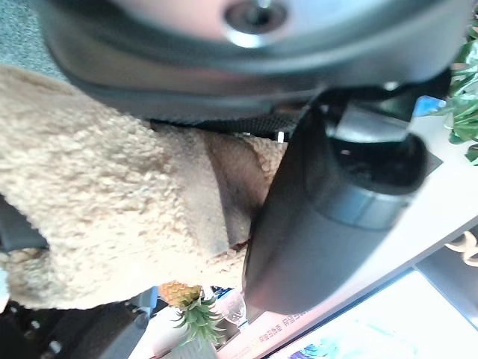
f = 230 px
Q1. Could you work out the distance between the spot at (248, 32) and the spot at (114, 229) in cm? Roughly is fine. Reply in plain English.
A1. Straight line: 6 centimetres.

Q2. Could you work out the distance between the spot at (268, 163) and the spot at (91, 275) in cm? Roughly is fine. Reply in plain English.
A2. Straight line: 7 centimetres.

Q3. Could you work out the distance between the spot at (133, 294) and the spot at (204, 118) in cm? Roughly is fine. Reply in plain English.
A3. Straight line: 7 centimetres.

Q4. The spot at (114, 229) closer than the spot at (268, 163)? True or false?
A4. True

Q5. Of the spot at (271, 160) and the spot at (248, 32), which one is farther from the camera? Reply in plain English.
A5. The spot at (271, 160) is further.

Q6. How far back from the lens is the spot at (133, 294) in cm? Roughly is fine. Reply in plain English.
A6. It's 9 centimetres away.

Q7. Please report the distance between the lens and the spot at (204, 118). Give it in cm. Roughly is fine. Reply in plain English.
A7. 6 centimetres or so.

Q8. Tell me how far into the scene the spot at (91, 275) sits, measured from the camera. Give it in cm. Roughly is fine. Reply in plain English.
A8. It's 7 centimetres away.

